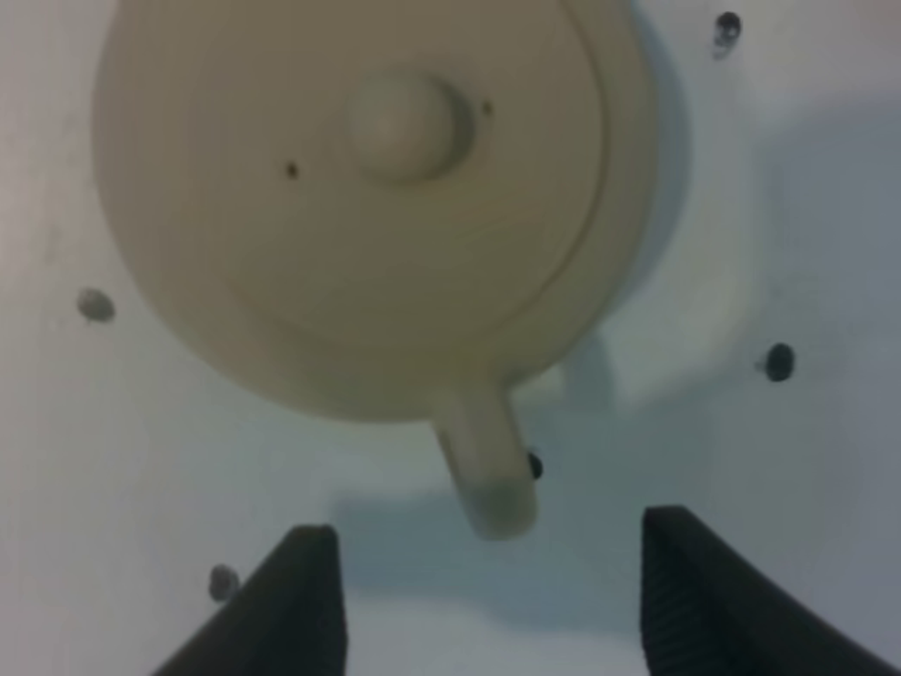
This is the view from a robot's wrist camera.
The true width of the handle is 12 mm.
